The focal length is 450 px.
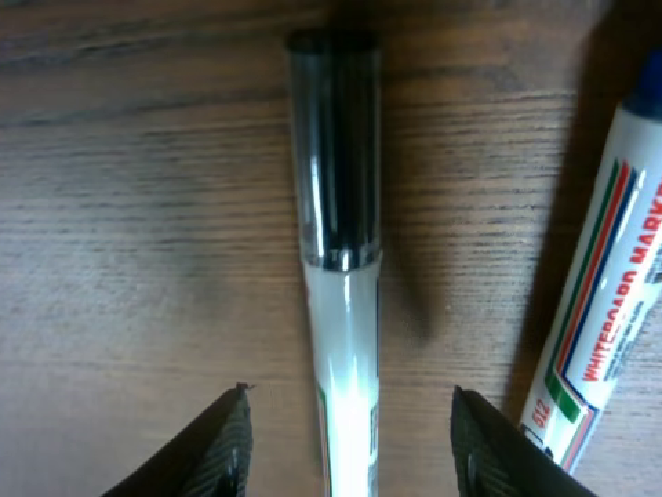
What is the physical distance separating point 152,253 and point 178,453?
0.05m

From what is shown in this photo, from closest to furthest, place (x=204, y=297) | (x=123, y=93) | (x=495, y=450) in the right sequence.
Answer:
(x=495, y=450), (x=123, y=93), (x=204, y=297)

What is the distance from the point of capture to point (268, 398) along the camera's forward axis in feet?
0.42

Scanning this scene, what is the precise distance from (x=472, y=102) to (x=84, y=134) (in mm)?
77

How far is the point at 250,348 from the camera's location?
0.393 feet

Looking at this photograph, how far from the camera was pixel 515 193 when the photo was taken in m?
0.08

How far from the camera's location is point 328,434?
4.42 inches

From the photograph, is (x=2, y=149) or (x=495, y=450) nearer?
(x=495, y=450)

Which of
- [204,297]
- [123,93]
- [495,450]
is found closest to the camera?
[495,450]

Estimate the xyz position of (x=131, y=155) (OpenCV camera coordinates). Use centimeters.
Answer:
(-4.1, -1.9, 9.4)

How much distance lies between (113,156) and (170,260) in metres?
0.03

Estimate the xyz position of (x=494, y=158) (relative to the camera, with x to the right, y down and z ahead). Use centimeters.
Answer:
(3.0, -1.7, 8.0)

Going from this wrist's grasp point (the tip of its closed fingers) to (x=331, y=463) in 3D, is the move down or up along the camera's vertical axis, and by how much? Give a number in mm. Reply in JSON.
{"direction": "down", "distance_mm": 23}

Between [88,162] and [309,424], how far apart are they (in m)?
0.09

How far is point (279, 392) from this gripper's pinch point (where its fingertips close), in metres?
0.04

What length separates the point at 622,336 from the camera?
0.08 m

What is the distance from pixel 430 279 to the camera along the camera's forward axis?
97 millimetres

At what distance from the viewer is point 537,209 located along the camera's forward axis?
0.275 feet

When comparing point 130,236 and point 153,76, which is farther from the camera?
point 130,236

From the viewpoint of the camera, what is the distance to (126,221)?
10.4 centimetres

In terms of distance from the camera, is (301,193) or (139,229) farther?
(139,229)

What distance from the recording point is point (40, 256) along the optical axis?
11.5 centimetres

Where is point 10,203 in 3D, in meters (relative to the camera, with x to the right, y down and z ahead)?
(-0.075, -0.011, 0.108)

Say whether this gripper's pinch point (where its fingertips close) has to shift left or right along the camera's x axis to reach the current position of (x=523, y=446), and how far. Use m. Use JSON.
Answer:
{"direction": "right", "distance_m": 0.025}

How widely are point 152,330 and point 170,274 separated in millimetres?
22

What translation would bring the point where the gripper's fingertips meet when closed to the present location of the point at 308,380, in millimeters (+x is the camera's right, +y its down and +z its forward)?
(-11, 1, 28)
